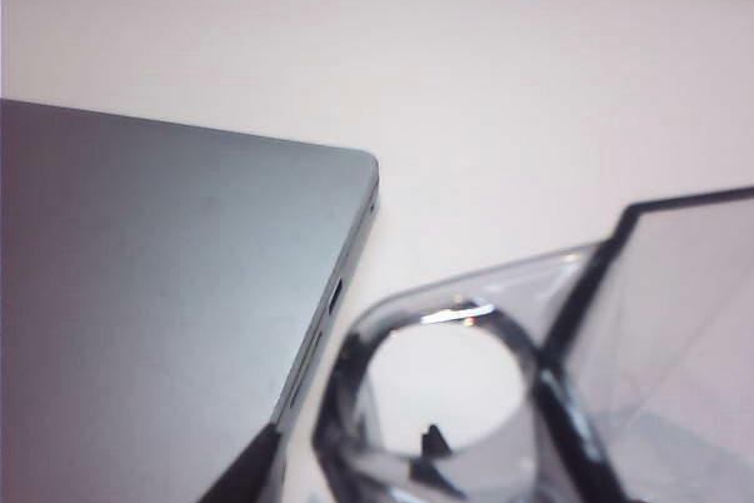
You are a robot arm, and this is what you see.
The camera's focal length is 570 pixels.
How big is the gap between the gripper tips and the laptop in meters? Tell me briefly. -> 0.109 m from the fingertips.
